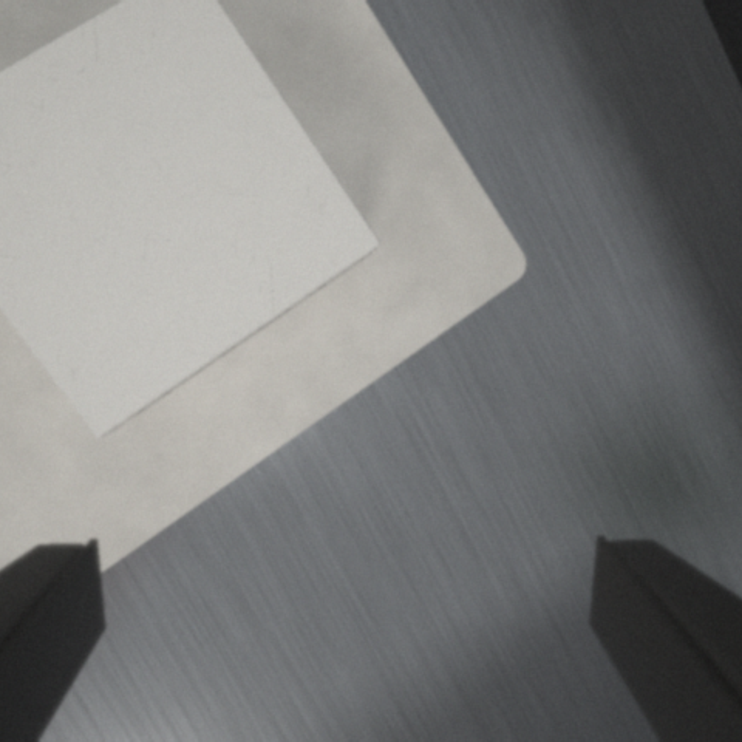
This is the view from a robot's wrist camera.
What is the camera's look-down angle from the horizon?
79 degrees
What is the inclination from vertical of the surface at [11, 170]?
90 degrees
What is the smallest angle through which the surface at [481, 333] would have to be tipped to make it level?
0 degrees
